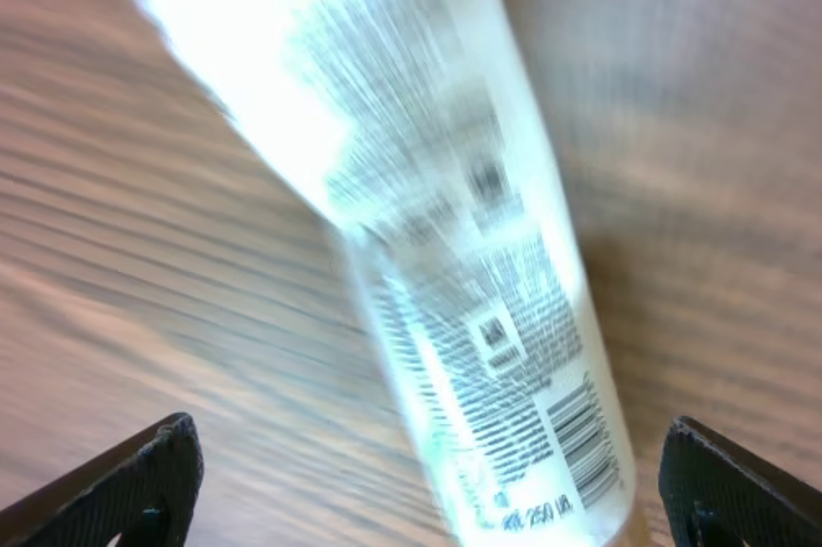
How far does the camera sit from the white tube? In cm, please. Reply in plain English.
Along the camera's viewing axis, the white tube is 9.5 cm out.
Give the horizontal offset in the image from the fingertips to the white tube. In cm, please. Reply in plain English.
The side offset from the fingertips to the white tube works out to 0.6 cm to the right.
